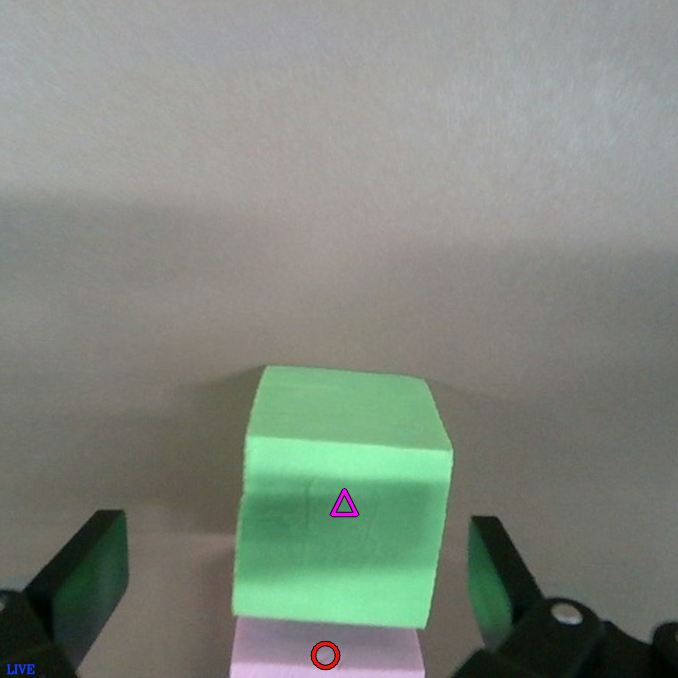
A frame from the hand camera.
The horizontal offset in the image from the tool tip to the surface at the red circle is 0.7 cm right.
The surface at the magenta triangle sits 2.5 cm from the gripper's fingertips.
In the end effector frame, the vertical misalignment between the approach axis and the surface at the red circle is 3.2 cm down.
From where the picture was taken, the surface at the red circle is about 16.5 cm away.
